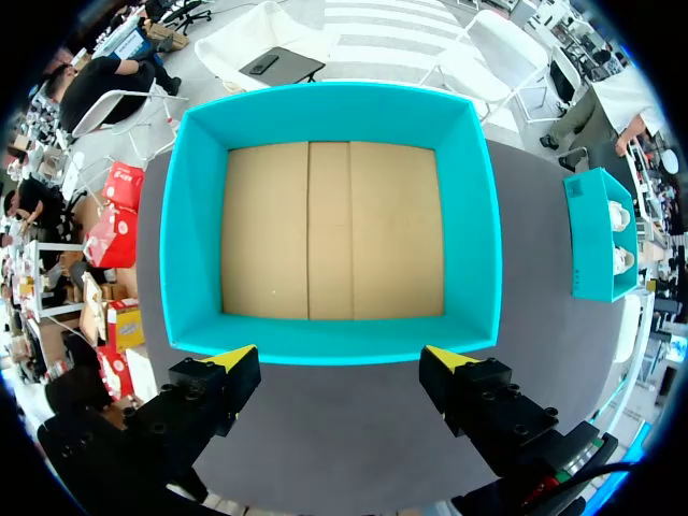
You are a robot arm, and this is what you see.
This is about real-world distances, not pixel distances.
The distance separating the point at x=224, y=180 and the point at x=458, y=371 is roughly 39.6 cm.
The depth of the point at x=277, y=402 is 33.8 cm.
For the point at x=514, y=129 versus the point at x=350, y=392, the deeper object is the point at x=514, y=129.
